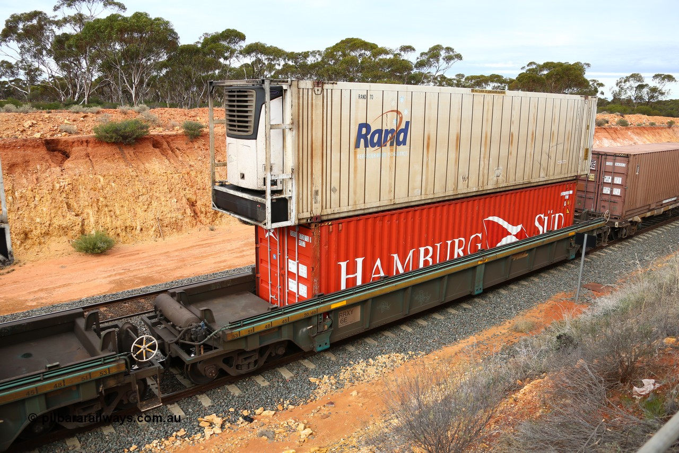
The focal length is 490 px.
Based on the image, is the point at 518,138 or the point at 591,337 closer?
the point at 591,337

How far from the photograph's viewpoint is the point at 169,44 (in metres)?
35.4

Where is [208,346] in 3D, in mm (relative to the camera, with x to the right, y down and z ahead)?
(-1984, 1819, 7410)

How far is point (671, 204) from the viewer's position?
60.7ft

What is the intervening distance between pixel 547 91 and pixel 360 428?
53243mm

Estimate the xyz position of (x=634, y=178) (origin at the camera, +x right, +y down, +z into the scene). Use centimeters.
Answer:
(923, -150, 1530)

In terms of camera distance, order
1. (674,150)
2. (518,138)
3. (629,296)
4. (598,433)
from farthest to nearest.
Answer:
(674,150)
(518,138)
(629,296)
(598,433)

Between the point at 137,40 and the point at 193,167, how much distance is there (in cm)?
1781

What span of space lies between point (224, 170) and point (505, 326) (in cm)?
1617

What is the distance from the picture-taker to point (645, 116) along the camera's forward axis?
57.7 meters

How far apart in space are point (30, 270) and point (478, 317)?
41.7ft

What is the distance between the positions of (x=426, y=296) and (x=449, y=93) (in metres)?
4.00

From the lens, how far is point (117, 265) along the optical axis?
48.4 feet

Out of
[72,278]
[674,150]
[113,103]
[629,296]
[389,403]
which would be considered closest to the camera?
[389,403]

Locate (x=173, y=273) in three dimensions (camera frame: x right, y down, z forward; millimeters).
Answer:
(-4775, 1345, 14070)

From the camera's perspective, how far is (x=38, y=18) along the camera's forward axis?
120ft

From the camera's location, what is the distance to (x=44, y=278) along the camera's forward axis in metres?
13.7

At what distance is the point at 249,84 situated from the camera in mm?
7457

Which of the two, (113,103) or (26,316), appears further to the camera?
(113,103)

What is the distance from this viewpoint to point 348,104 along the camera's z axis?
7957mm

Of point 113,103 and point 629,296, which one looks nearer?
point 629,296

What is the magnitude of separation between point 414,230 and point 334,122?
9.50 feet

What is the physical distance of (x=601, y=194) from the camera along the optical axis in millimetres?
15742
